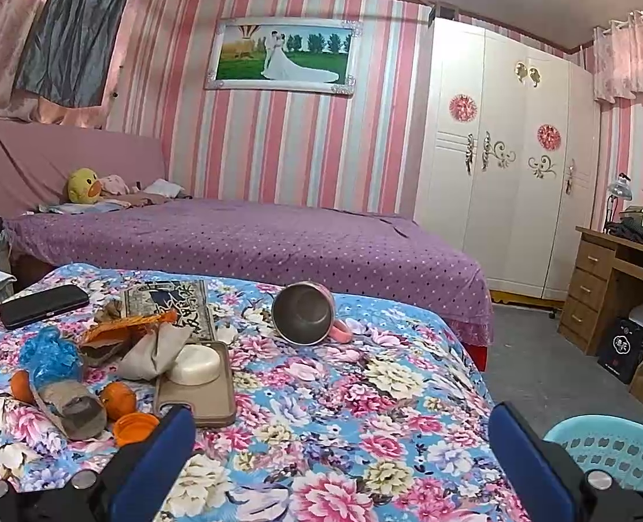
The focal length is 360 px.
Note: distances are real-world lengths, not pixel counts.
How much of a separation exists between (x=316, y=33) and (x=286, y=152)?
1159 mm

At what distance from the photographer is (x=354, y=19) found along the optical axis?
8.848 feet

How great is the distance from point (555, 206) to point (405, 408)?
9.004 ft

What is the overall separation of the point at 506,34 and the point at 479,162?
1.66 meters

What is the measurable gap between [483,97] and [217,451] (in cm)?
273.4

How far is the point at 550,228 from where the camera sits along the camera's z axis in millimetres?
2379

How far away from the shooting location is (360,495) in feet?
0.68

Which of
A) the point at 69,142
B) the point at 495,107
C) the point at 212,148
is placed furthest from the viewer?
the point at 212,148

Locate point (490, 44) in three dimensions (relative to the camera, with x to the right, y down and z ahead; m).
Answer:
(1.251, -1.716, 2.148)

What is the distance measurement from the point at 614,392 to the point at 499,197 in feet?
5.27

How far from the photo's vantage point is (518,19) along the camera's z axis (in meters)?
2.36

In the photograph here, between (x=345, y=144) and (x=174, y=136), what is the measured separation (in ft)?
5.16

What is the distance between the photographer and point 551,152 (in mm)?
2275

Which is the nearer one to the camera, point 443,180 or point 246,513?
point 246,513

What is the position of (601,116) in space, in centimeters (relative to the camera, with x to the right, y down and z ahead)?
(236.1, -134.3, 217.9)

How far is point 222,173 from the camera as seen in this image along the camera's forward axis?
120.29 inches

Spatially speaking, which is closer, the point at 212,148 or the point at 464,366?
the point at 464,366

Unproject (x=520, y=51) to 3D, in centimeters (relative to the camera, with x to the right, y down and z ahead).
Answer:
(151.3, -171.3, 213.8)

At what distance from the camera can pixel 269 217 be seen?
70.82 inches

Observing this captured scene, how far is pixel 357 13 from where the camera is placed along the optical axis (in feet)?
8.79

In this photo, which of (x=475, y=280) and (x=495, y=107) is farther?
(x=495, y=107)

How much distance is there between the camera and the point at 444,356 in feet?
1.41

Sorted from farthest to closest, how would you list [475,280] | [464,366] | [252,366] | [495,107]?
[495,107]
[475,280]
[464,366]
[252,366]
